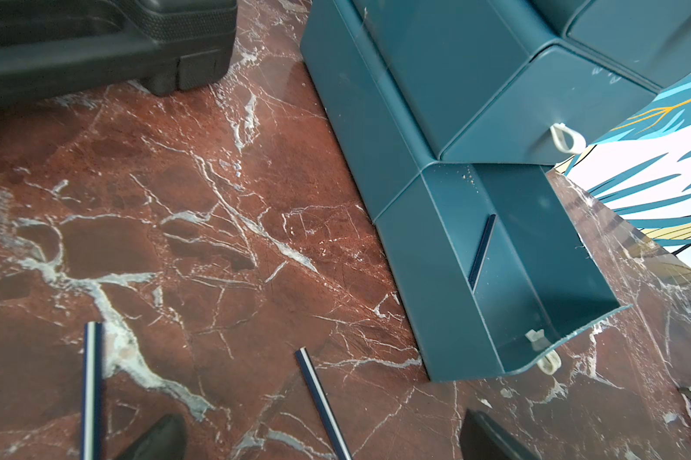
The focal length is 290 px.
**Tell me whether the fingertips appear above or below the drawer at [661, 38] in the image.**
below

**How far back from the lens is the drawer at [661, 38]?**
15.6 cm

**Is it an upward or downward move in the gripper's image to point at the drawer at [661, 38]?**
up

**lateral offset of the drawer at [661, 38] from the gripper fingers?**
right 18.1 cm

